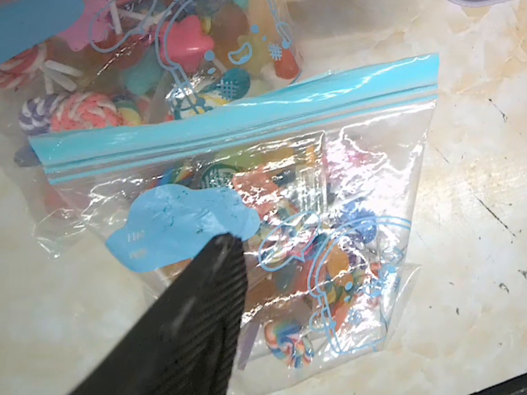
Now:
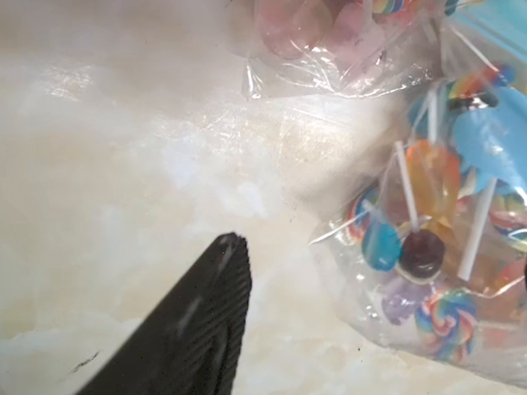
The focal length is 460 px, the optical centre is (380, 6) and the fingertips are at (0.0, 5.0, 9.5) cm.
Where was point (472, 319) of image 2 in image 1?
[298, 335]
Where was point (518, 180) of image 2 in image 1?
[236, 223]
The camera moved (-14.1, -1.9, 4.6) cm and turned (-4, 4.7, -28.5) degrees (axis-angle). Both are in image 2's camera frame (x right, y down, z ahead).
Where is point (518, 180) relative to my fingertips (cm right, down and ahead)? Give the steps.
In image 1: (236, 223)
Lens distortion: small
With the camera's turn undone = (236, 223) rotated by (4, -4.7, 28.5) degrees = (118, 89)
Parallax in x = 118 − 518 = -400 px
Pixels from centre = 118 − 380 = -262 px
Depth = (focal length × move right − pixels from centre × move ahead) / parallax = (460 × (-14.1) − (-262) × 4.6) / (-400) = (-6486 − (-1205.2)) / (-400) = -5280.8 / (-400) = 13.2 cm
Right of the camera ≈ 4.0 cm
Down from the camera ≈ 4.7 cm
Offset = (right, down, depth) − fingertips = (4.0, 4.7, 13.2) − (0.0, 5.0, 9.5) = (4.0, -0.3, 3.7) cm
Between the fingers? no
